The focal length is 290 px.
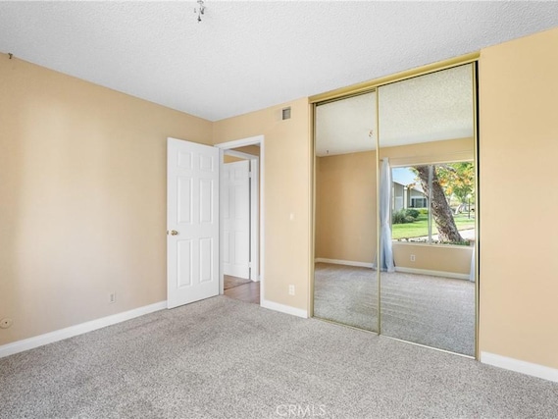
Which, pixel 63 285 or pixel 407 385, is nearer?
pixel 407 385

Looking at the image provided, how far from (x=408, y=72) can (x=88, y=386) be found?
3.75m

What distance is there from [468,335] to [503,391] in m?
0.75

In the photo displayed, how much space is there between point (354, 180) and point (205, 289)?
252cm

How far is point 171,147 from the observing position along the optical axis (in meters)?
3.68

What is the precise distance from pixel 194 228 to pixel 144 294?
1032 millimetres

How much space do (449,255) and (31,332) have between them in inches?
159

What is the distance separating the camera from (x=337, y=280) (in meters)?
3.78

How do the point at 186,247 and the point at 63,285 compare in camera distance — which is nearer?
the point at 63,285

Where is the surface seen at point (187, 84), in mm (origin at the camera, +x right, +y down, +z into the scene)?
(-979, -1332, 3080)

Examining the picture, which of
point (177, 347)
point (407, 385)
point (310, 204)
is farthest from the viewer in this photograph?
point (310, 204)

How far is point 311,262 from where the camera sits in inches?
136

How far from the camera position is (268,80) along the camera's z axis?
303 centimetres

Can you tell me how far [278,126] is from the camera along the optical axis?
372cm

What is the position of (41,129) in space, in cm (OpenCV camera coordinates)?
(-223, -75, 264)

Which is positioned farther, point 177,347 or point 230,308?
point 230,308

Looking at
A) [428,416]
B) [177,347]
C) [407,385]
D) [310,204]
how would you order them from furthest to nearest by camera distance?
[310,204] → [177,347] → [407,385] → [428,416]

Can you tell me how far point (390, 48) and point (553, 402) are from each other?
2767mm

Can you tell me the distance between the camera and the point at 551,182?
2232mm

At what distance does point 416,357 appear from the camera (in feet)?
8.32

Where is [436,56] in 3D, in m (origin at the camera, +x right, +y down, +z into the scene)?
(1.37, -1.33, 2.60)

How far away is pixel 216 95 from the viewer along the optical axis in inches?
133

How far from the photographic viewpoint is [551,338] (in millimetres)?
2231
